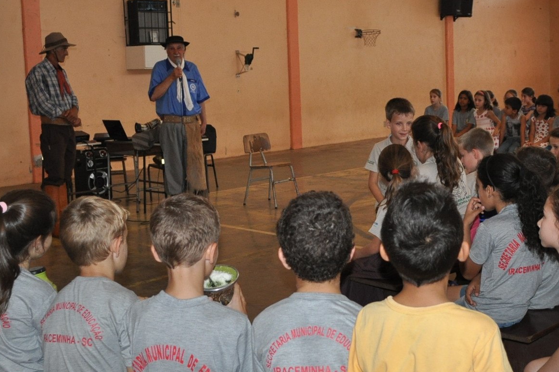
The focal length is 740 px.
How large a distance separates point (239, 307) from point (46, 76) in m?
4.35

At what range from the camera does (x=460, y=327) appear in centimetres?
159

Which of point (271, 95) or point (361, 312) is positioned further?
point (271, 95)

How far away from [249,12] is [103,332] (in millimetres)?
10288

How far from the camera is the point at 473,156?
4.12 meters

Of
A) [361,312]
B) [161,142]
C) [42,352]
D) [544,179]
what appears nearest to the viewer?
[361,312]

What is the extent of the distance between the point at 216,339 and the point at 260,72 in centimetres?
1056

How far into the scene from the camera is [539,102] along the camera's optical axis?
23.7 feet

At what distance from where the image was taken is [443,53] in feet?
51.8

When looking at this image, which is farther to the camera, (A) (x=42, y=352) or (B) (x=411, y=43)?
(B) (x=411, y=43)

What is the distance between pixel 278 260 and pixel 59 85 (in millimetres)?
2346

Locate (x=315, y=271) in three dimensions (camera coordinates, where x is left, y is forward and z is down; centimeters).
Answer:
(-9, 183, 21)

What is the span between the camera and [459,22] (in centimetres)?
1612

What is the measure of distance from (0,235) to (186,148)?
4020mm

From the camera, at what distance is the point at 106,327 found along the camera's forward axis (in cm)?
218

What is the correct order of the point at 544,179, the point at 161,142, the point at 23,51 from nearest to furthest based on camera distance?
1. the point at 544,179
2. the point at 161,142
3. the point at 23,51

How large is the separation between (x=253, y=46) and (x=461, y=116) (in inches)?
168

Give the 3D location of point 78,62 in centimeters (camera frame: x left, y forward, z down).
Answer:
(263, 986, -162)

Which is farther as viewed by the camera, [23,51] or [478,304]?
[23,51]

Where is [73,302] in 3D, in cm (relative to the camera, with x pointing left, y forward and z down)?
(59, 220, 33)

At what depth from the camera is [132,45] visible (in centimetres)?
1030

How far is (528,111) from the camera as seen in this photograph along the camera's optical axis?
27.1ft

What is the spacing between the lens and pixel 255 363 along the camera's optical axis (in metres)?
1.93
